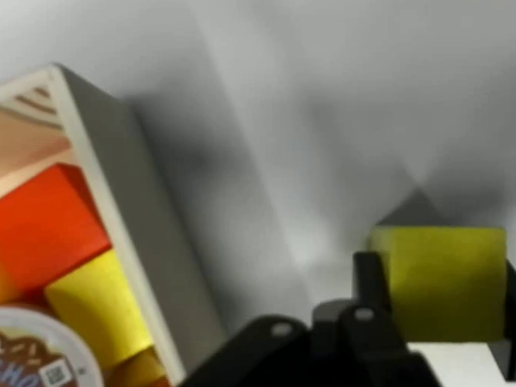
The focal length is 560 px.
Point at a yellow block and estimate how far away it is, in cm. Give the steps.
Pixel: (90, 298)
Edges: (77, 269), (125, 359)
Apparent size = sqrt((125 - 77)^2 + (359 - 269)^2) = 102 px
Actual size: about 3.1 cm
Depth = focal length * actual size / apparent size = 560 * 3.1 / 102 = 17.0 cm
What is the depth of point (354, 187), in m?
0.20
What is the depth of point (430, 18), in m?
0.20
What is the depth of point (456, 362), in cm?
20.2
